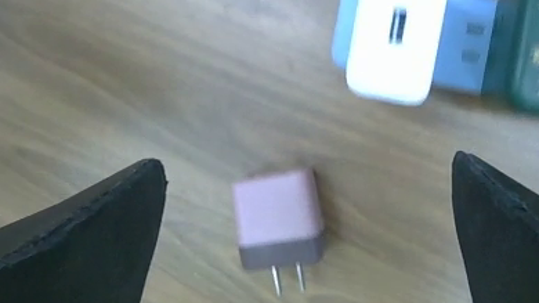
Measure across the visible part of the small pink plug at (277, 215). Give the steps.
True size ≈ 4.7 cm
Opposite edges: (271, 173), (286, 267)
Apparent size = √((286 - 271)² + (267 - 173)²) = 95 px
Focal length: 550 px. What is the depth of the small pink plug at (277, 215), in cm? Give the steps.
Distance from the camera = focal length · true size / apparent size = 550 · 4.7 / 95 = 27.2 cm
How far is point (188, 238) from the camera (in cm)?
29.7
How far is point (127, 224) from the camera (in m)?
0.125
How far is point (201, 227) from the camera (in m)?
0.296
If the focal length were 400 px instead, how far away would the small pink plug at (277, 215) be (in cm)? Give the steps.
Distance from the camera = focal length · true size / apparent size = 400 · 4.7 / 95 = 19.8 cm
